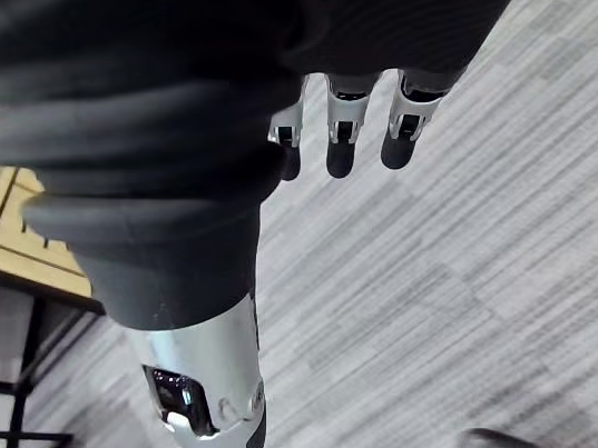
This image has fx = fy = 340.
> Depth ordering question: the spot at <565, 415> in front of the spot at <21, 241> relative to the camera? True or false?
True
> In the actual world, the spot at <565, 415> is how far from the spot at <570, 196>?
The distance of the spot at <565, 415> from the spot at <570, 196> is about 35.5 cm.
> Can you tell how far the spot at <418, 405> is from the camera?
The estimated depth of the spot at <418, 405> from the camera is 56.5 cm.
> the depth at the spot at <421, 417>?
From the lens, the spot at <421, 417> is about 55.5 cm away.
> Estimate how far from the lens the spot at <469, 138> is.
Looking through the camera, the spot at <469, 138> is about 76.5 cm away.
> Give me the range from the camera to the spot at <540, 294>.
The camera depth at the spot at <540, 294> is 54.2 cm.
